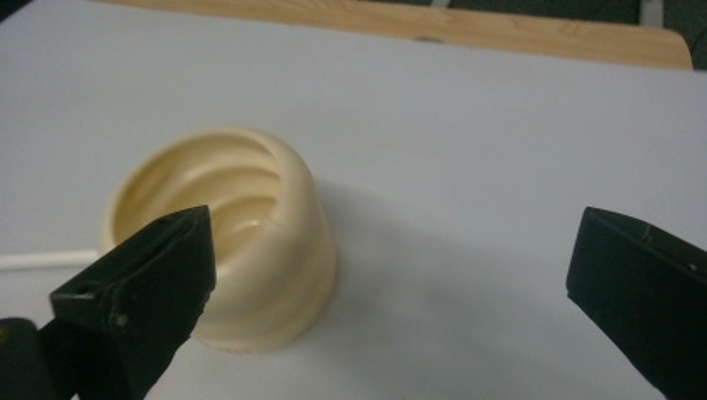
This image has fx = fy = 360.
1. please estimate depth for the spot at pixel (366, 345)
21.6 cm
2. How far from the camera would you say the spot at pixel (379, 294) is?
23.3 cm
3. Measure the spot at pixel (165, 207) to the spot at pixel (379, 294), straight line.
13.7 cm
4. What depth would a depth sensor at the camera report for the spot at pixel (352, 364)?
21.2 cm
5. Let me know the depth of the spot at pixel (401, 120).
31.5 cm
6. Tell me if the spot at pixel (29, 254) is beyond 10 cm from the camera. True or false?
True
